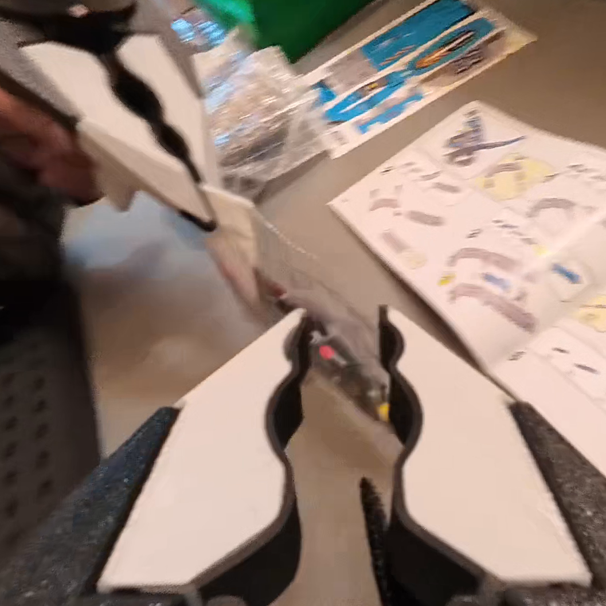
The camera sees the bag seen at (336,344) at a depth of 185 mm.
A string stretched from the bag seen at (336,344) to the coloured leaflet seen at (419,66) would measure 309 mm.
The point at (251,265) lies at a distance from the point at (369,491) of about 122 mm.
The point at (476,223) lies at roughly 267 mm from the camera.
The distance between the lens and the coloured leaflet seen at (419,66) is 398 mm.
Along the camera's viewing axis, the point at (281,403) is 97 mm out.
